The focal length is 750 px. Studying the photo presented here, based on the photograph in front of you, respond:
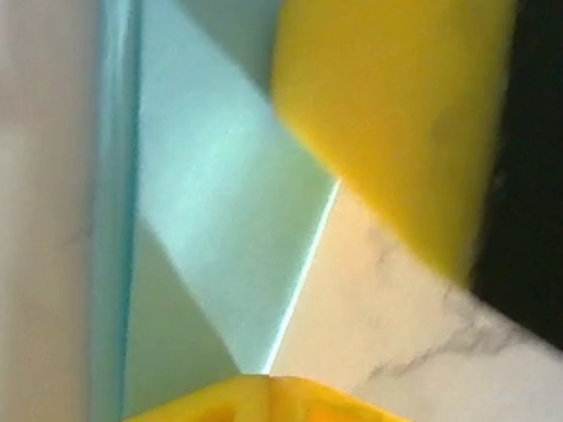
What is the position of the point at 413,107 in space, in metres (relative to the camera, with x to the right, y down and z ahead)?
(0.011, -0.009, 0.062)

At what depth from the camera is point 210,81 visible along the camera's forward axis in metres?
0.086

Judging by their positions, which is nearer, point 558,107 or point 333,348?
point 558,107

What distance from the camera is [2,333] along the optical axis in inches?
3.04

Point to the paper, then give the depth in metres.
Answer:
[226,211], 0.089 metres

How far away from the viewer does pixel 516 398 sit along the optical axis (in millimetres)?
121

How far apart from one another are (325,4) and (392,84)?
0.016 metres

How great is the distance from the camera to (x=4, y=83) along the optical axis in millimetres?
75

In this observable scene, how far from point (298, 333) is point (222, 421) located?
2.0 cm

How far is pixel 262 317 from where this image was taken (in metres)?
0.094

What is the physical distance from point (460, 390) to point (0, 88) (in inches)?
3.09

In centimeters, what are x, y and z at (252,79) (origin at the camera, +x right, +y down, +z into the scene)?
(-0.3, -1.6, 8.9)

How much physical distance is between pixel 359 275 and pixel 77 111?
0.044 meters

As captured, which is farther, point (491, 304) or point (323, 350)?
point (323, 350)

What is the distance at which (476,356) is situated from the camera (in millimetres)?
115

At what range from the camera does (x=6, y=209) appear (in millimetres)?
76

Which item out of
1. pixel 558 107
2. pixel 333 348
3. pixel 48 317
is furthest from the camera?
pixel 333 348

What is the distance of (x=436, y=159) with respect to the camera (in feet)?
0.198
